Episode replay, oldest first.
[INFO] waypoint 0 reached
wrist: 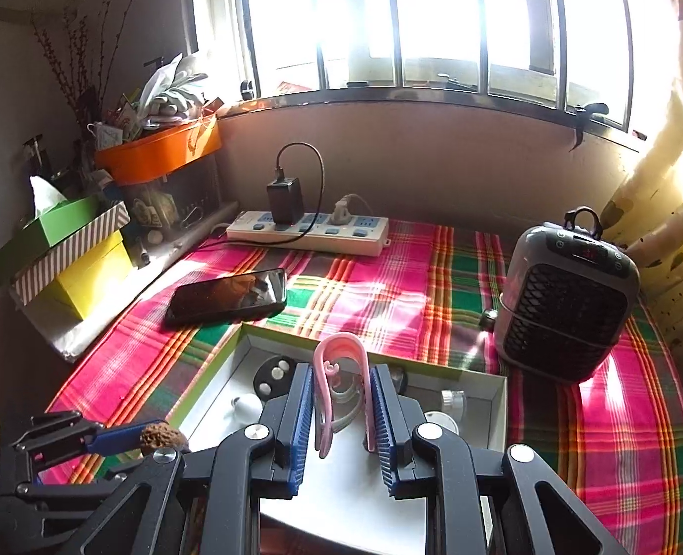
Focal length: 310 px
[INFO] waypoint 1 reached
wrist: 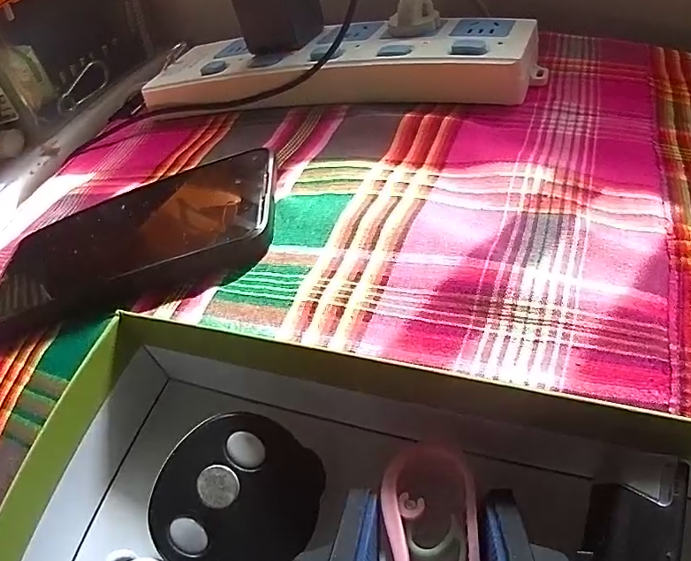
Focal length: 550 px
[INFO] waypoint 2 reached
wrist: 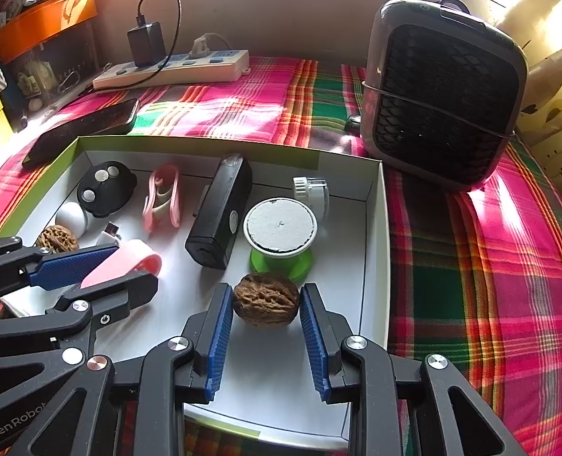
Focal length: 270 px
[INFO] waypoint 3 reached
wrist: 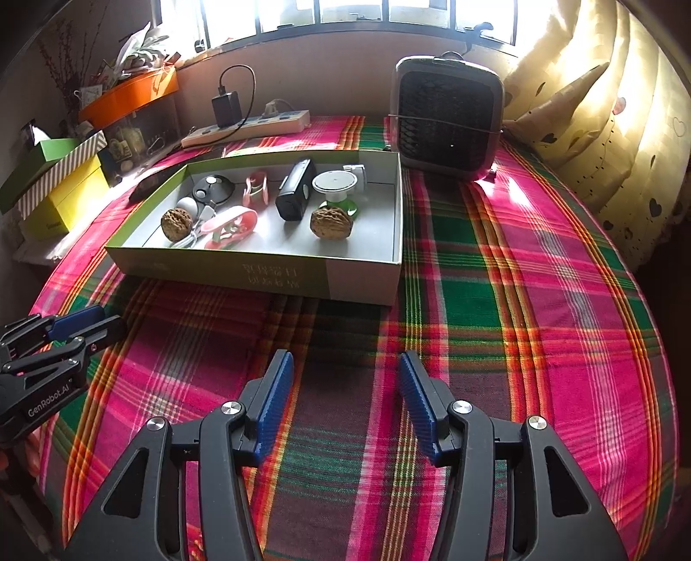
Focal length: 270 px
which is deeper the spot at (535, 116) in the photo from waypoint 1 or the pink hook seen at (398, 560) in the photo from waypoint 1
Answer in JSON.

{"result": "spot at (535, 116) in the photo from waypoint 1"}

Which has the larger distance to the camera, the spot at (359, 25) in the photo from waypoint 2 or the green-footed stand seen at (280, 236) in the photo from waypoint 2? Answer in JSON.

{"result": "spot at (359, 25) in the photo from waypoint 2"}

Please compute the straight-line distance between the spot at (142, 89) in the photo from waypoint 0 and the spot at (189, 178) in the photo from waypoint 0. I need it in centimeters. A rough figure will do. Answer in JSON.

{"result_cm": 23}

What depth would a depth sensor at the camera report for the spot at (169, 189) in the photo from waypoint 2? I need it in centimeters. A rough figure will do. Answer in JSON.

{"result_cm": 17}

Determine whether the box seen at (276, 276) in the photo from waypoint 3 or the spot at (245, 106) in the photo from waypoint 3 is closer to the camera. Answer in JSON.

{"result": "box seen at (276, 276) in the photo from waypoint 3"}

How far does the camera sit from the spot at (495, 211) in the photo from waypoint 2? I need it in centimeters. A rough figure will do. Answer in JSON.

{"result_cm": 18}

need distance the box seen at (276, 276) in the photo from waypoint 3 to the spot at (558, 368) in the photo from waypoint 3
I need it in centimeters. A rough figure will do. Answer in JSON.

{"result_cm": 18}

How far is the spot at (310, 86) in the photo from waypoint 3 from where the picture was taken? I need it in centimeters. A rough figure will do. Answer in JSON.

{"result_cm": 45}

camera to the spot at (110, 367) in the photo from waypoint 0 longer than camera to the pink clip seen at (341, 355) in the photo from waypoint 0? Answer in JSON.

{"result": true}

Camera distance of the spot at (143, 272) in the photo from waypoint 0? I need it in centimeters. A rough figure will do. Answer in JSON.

{"result_cm": 45}

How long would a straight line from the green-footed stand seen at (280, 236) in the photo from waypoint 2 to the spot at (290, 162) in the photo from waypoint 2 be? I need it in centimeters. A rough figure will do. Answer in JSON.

{"result_cm": 6}

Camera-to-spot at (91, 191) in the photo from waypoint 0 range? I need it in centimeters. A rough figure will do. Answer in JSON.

{"result_cm": 46}

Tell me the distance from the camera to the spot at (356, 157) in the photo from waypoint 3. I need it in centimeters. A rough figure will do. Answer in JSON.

{"result_cm": 22}

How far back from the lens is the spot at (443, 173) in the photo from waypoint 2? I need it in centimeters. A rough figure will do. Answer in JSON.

{"result_cm": 17}

